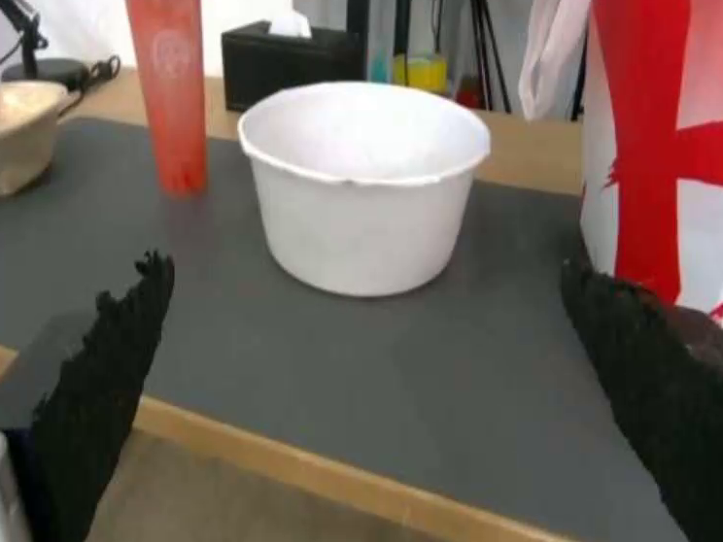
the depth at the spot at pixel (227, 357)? approx. 35.7 centimeters
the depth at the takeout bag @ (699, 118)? approx. 25.3 centimeters
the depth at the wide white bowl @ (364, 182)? approx. 35.1 centimeters
